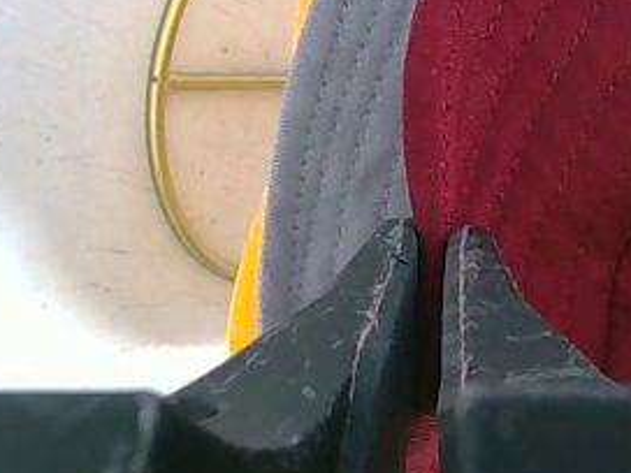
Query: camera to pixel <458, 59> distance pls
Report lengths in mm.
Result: About 147 millimetres.
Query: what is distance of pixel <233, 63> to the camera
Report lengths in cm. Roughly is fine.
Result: Somewhere near 29 centimetres.
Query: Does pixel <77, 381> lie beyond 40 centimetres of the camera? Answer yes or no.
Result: no
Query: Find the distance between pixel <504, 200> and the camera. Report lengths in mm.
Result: That's 158 millimetres.
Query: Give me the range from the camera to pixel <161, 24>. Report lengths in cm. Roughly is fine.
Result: I'd say 26 centimetres.
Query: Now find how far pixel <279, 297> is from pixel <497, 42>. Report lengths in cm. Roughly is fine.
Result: 6 centimetres
